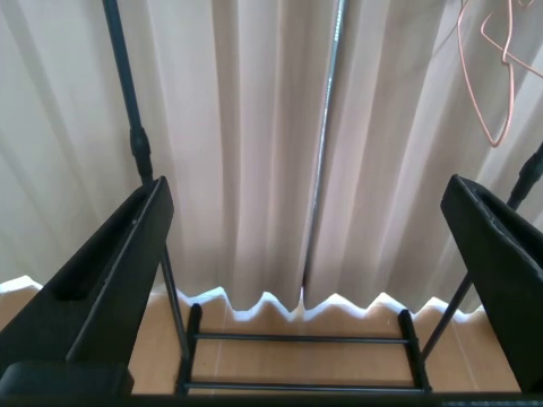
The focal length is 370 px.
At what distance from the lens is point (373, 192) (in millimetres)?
1027

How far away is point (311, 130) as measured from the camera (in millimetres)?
868

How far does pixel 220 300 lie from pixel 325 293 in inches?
15.86

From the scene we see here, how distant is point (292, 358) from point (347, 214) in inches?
21.45

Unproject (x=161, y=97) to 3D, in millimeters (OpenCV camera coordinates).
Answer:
(-246, -237, 844)

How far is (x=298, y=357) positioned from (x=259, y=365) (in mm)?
132

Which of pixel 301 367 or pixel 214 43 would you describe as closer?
pixel 214 43

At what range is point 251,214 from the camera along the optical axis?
1.08m

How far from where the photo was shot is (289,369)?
123.8 cm

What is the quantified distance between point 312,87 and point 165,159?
16.61 inches

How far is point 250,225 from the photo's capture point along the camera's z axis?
1110mm

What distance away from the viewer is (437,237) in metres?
1.12

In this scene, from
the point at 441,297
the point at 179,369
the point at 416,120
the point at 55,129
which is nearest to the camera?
the point at 416,120

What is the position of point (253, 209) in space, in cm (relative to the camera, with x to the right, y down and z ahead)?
(-4.9, 1.7, 107.4)

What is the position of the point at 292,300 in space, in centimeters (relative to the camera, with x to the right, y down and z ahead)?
(7.4, 33.6, 130.3)

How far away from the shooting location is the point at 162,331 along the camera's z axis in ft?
4.39

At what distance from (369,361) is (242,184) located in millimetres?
762

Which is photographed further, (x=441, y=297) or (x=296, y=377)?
(x=441, y=297)

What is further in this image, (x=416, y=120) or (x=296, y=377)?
(x=296, y=377)

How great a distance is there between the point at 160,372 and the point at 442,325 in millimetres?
894

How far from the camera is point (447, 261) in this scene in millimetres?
1270

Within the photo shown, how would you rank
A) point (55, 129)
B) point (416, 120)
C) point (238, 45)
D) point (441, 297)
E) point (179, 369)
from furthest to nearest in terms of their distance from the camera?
point (441, 297) → point (179, 369) → point (55, 129) → point (416, 120) → point (238, 45)

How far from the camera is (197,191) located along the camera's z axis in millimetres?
1049
